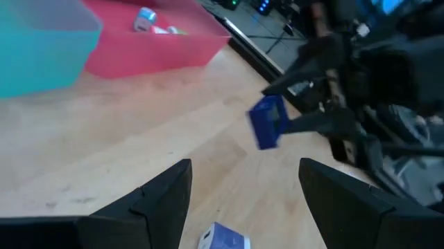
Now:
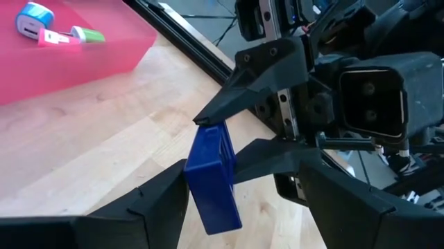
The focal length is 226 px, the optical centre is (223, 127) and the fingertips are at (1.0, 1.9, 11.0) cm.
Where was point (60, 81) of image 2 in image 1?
[162, 64]
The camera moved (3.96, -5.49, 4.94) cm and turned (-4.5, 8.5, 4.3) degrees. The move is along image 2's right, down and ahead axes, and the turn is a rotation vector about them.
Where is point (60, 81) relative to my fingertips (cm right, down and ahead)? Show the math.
Match in image 1: (162, 64)
Lens distortion: small
Without the rotation = (162, 64) rotated by (4.5, -8.5, -4.3) degrees = (116, 47)
Disparity in x = 116 - 60 = 56 px
Pixels from centre = 116 - 223 = -107 px
Depth = (focal length * move right - pixels from centre * move ahead) / disparity = (226 * 3.96 - (-107) * 4.94) / 56 = (894.96 - (-528.58)) / 56 = 1423.54 / 56 = 25.4 cm
Right of the camera ≈ -18.6 cm
Down from the camera ≈ -5.2 cm
From the fingertips = (right, down, depth) - fingertips = (-18.6, -5.2, 25.4) - (1.0, 1.9, 11.0) = (-19.6, -7.1, 14.4) cm
Would closing now pinch that exact spot? no
